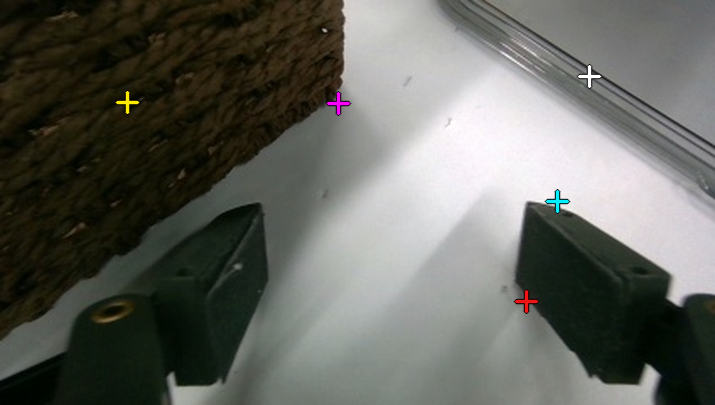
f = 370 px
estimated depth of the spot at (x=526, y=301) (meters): 0.101
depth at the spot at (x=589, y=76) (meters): 0.133
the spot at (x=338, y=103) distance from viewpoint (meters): 0.128
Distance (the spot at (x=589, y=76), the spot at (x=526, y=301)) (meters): 0.088
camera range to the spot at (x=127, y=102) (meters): 0.076
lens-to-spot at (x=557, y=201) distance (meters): 0.114
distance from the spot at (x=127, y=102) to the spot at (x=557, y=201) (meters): 0.119
